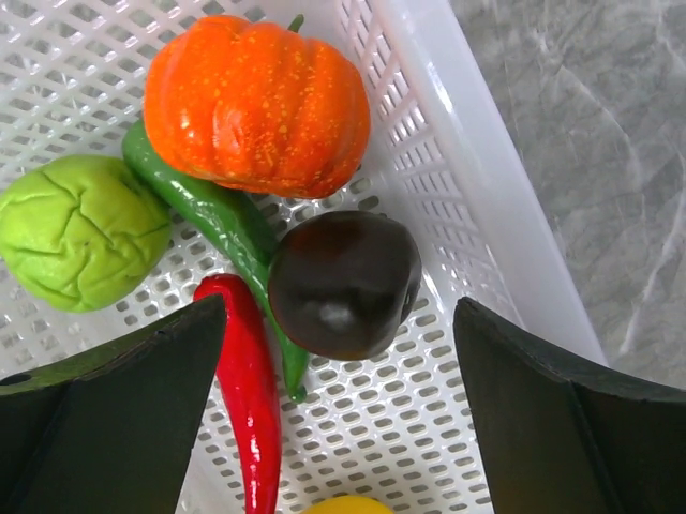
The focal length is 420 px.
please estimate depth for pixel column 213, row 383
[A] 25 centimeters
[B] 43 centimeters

[A]

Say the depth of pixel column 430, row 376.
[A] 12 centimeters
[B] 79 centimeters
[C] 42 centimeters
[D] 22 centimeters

[D]

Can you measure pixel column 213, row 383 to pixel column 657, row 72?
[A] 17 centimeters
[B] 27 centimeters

[B]

